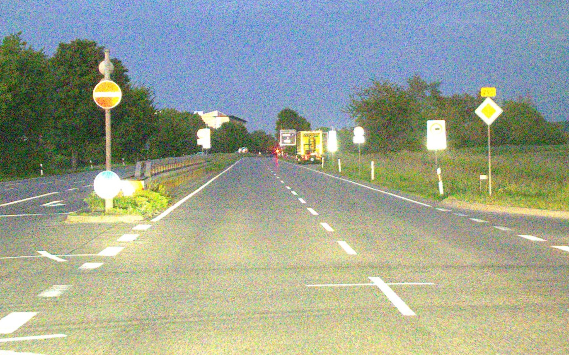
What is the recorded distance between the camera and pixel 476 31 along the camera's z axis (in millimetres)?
41382

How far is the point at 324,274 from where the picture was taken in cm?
1772

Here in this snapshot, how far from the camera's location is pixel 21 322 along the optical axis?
12515mm

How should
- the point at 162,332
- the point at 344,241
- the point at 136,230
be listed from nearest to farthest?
the point at 162,332 → the point at 344,241 → the point at 136,230

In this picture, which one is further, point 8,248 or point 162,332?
point 8,248

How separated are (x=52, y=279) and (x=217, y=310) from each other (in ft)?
11.9

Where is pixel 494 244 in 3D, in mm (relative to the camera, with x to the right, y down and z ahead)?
(3534, 1120, 24011)

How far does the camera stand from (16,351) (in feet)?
35.1

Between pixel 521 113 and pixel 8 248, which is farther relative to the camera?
pixel 521 113

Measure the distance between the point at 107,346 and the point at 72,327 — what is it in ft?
4.27

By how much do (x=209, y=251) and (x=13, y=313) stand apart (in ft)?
27.1

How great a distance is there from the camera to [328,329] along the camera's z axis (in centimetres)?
1233

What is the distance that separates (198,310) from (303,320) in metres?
1.13

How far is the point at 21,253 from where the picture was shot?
819 inches

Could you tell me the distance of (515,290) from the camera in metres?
15.8

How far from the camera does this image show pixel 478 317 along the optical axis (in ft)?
43.6

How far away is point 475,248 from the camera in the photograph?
22804 mm

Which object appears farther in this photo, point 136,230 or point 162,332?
point 136,230

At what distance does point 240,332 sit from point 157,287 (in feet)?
12.5

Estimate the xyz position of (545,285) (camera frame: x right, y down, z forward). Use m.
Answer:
(3.03, 1.24, 16.60)

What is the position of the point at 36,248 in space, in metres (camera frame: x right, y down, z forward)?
(-3.83, 1.08, 21.90)

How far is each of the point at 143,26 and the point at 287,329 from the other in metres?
19.1

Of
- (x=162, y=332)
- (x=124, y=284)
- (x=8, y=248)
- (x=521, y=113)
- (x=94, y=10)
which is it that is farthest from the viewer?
(x=521, y=113)
